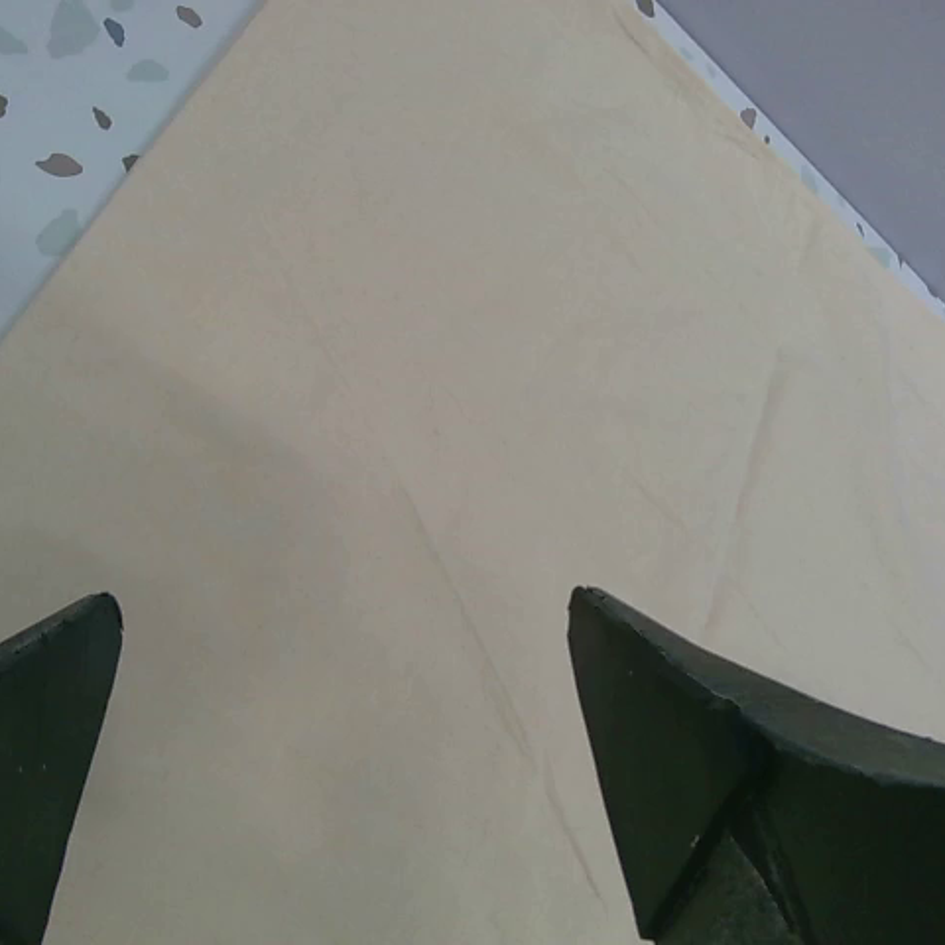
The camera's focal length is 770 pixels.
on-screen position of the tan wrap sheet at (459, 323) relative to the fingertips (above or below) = above
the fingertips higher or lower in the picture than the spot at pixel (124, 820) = higher
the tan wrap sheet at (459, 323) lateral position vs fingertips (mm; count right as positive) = 40
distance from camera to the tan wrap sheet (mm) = 319
